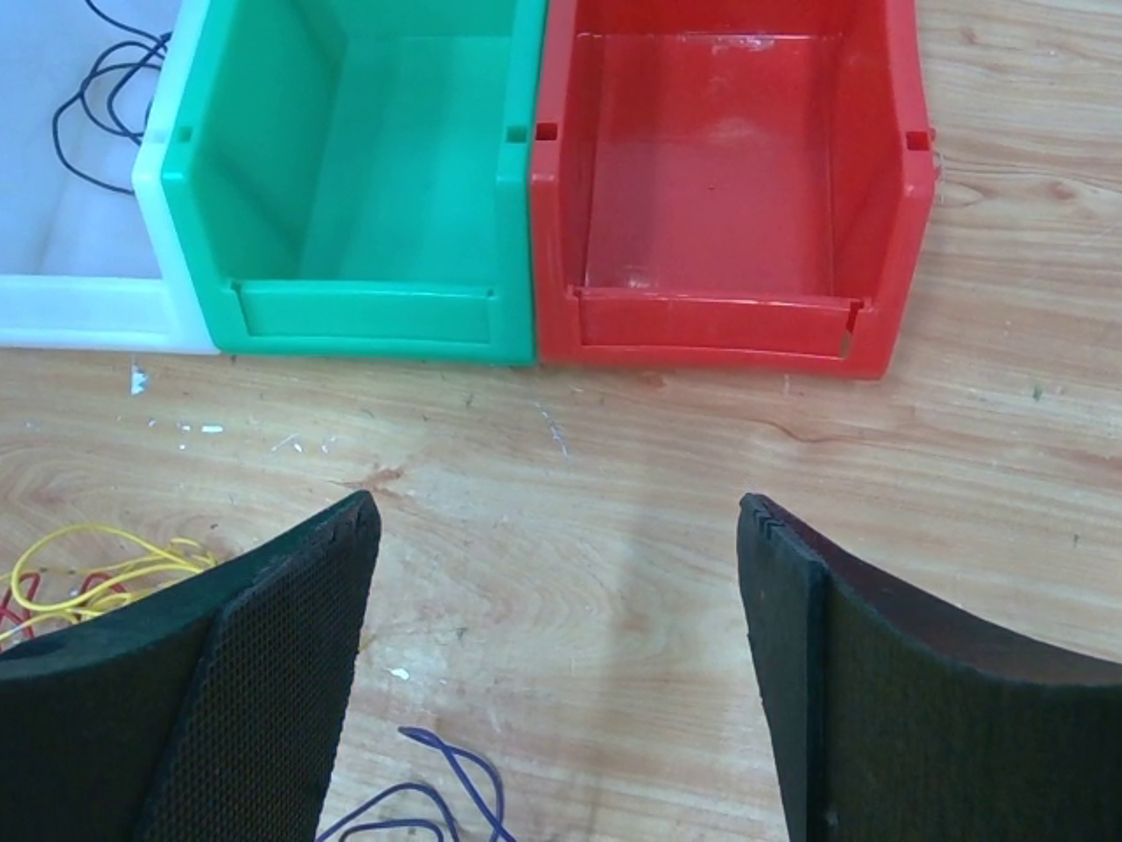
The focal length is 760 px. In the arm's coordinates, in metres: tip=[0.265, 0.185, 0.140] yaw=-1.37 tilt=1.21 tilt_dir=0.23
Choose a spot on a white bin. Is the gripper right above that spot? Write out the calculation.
White bin: at (14, 253)
Spot straight below the gripper: (605, 591)
Error right in the picture ≈ -0.247 m
Error up in the picture ≈ 0.139 m
Picture right, in the arm's axes = (cos(yaw), sin(yaw)) = (cos(-1.37), sin(-1.37)) = (0.199, -0.980)
Picture up, in the arm's axes = (-sin(yaw), cos(yaw)) = (0.980, 0.199)
Move = error right · picture right + error up · picture up = -0.247 · (0.199, -0.980) + 0.139 · (0.980, 0.199) = (0.087, 0.270) m
Target = tip + move = (0.265, 0.185) + (0.087, 0.270) = (0.352, 0.455) m
Length of the move = √(0.087² + 0.270²) = 0.284 m
Lined up (within 0.02 m)? 0.284 ≥ 0.02, so no
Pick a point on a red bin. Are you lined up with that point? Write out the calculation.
Red bin: at (733, 167)
Spot straight below the gripper: (605, 591)
Error right in the picture ≈ 0.056 m
Error up in the picture ≈ 0.173 m
Picture right, in the arm's axes = (cos(yaw), sin(yaw)) = (cos(-1.37), sin(-1.37)) = (0.199, -0.980)
Picture up, in the arm's axes = (-sin(yaw), cos(yaw)) = (0.980, 0.199)
Move = error right · picture right + error up · picture up = 0.056 · (0.199, -0.980) + 0.173 · (0.980, 0.199) = (0.181, -0.020) m
Target = tip + move = (0.265, 0.185) + (0.181, -0.020) = (0.446, 0.165) m
Length of the move = √(0.181² + (-0.020)²) = 0.182 m
Lined up (within 0.02 m)? 0.182 ≥ 0.02, so no
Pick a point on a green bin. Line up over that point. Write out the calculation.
Green bin: at (346, 162)
Spot straight below the gripper: (605, 591)
Error right in the picture ≈ -0.113 m
Error up in the picture ≈ 0.186 m
Picture right, in the arm's axes = (cos(yaw), sin(yaw)) = (cos(-1.37), sin(-1.37)) = (0.199, -0.980)
Picture up, in the arm's axes = (-sin(yaw), cos(yaw)) = (0.980, 0.199)
Move = error right · picture right + error up · picture up = -0.113 · (0.199, -0.980) + 0.186 · (0.980, 0.199) = (0.160, 0.148) m
Target = tip + move = (0.265, 0.185) + (0.160, 0.148) = (0.425, 0.333) m
Length of the move = √(0.160² + 0.148²) = 0.218 m
Lined up before moving (within 0.02 m)? 0.218 ≥ 0.02, so no
